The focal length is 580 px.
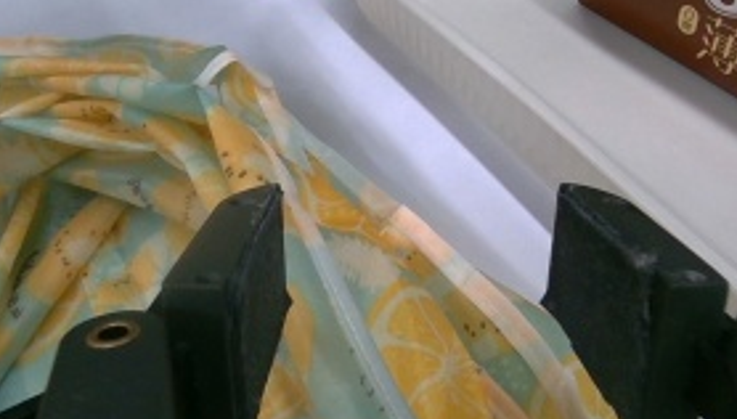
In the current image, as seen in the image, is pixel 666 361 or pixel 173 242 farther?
pixel 173 242

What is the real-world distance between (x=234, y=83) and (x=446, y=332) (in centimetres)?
12.3

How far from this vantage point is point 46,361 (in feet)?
0.70

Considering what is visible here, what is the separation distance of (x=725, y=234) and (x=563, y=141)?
63 mm

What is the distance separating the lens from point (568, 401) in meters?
0.12

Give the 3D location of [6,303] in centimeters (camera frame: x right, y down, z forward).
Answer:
(-13.2, 3.4, 21.3)

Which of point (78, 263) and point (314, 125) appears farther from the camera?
point (314, 125)

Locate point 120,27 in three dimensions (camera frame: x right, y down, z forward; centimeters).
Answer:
(-13.9, -10.2, 32.7)

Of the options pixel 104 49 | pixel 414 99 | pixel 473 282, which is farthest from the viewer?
pixel 414 99

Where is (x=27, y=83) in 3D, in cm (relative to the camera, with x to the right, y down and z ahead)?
(-11.8, -4.4, 20.2)

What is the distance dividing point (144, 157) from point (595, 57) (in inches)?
7.16

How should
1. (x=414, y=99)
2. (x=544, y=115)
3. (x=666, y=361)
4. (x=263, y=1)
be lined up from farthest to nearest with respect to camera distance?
1. (x=263, y=1)
2. (x=414, y=99)
3. (x=544, y=115)
4. (x=666, y=361)

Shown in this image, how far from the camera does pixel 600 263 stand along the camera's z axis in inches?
3.21

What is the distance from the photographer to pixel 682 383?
7.1 cm

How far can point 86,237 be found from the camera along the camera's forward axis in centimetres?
22.7

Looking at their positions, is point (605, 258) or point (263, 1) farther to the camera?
point (263, 1)

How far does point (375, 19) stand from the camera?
26.8cm

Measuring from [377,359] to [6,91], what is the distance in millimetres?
170

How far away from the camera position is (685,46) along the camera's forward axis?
214mm

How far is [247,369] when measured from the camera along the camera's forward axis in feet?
0.24

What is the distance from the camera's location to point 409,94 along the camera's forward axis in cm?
25.0

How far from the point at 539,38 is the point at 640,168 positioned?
7.8 cm

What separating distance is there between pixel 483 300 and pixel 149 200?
0.432 ft
